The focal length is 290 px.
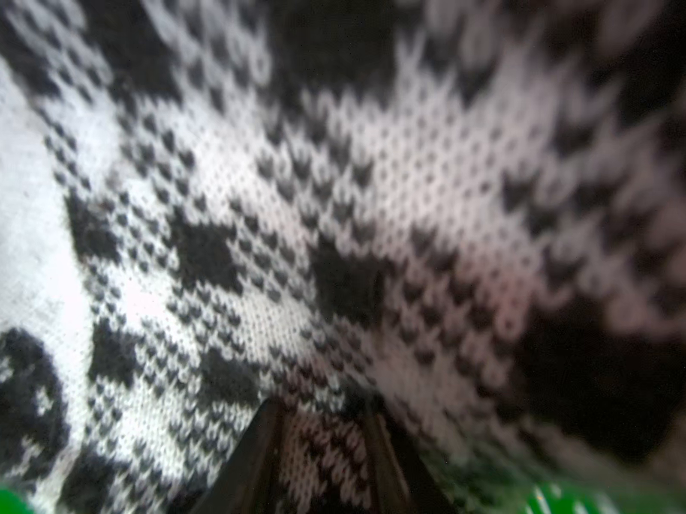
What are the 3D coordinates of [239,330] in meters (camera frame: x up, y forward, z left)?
(-0.021, 0.084, 0.031)

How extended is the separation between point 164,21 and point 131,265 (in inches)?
2.39

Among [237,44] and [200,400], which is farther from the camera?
[200,400]

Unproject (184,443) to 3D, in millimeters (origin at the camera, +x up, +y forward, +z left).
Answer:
(-60, 95, 55)

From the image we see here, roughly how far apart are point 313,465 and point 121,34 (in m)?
0.115

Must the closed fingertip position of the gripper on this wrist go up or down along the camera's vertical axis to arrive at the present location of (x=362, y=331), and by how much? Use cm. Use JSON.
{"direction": "up", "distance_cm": 3.1}

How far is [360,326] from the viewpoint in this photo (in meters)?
0.079

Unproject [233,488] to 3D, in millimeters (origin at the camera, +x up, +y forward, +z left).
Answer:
(-46, 60, 24)

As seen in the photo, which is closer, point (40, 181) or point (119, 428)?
point (40, 181)

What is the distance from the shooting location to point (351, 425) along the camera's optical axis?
86 mm

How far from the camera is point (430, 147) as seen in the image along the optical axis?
0.206 feet

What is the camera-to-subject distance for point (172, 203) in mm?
72

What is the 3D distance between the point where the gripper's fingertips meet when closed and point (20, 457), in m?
0.121

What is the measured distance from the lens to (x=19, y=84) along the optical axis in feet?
0.226

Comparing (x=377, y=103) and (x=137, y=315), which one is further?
(x=137, y=315)

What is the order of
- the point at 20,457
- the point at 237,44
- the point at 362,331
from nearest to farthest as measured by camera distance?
the point at 237,44
the point at 362,331
the point at 20,457

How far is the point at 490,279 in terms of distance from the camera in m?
0.069

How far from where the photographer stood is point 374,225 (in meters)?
0.069

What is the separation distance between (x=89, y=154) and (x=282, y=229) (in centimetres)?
5.6

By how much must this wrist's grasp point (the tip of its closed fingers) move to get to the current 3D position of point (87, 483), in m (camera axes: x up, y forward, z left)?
(-0.031, 0.008, 0.090)

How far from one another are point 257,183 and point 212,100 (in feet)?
0.064

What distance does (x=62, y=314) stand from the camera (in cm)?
9.1

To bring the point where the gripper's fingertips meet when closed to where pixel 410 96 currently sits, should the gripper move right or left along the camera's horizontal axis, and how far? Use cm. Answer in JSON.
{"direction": "right", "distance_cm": 2.1}

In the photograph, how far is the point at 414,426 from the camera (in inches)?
3.23

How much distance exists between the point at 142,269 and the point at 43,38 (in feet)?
0.188

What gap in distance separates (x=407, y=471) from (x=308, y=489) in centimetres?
3.5

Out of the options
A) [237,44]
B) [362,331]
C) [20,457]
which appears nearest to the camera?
[237,44]
